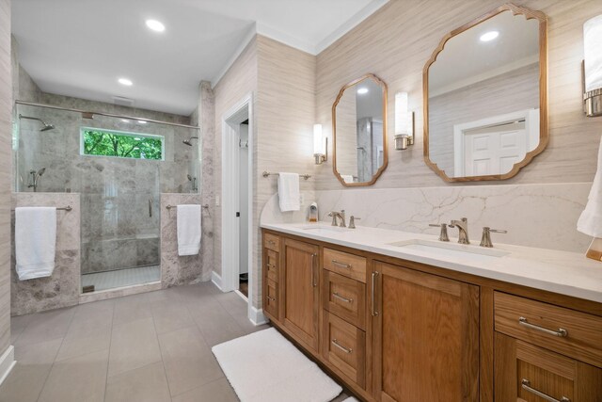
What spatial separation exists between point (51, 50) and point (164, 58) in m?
1.10

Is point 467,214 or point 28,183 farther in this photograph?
point 28,183

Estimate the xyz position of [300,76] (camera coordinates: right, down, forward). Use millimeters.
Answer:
(-5, -1229, 2523)

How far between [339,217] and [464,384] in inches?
54.3

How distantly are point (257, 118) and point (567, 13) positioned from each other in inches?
77.0

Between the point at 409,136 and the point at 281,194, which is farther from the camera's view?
the point at 281,194

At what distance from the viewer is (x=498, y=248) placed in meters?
1.25

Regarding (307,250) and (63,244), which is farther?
(63,244)

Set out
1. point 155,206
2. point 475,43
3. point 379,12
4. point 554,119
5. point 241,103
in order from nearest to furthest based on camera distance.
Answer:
point 554,119
point 475,43
point 379,12
point 241,103
point 155,206

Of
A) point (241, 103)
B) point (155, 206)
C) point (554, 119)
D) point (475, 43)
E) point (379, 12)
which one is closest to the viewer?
point (554, 119)

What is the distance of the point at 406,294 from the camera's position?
1.11 meters

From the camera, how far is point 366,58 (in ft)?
6.88

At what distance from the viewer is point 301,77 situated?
2.53m

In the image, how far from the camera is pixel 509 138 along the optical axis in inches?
52.0

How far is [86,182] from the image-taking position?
3250 millimetres

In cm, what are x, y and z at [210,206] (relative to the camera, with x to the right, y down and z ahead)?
(-122, 8, 342)

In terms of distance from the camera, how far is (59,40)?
2.49 metres

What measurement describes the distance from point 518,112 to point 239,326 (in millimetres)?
2450

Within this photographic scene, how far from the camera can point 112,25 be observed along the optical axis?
2.30 metres

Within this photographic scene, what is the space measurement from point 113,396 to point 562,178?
2567mm

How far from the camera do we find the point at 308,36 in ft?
7.99

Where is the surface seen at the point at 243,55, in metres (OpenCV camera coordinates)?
(-0.59, -1.47, 2.58)

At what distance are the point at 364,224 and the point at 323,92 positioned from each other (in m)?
1.38
